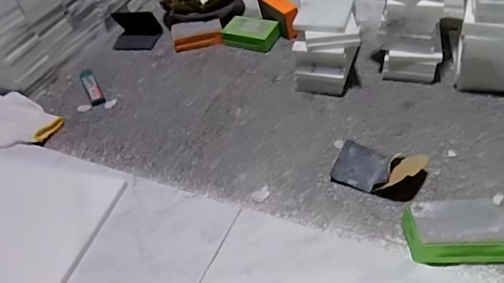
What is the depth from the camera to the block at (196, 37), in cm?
81.7
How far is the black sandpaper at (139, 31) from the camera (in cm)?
84.4
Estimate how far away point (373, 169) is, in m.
0.512
